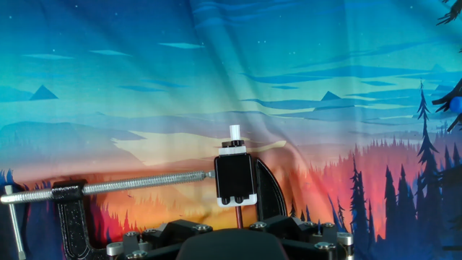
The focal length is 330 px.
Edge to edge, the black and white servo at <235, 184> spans 4.3cm.
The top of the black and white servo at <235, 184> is 8.8cm above the work surface.
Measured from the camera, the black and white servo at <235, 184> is 36.9cm away.
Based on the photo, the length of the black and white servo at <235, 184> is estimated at 8.7cm.
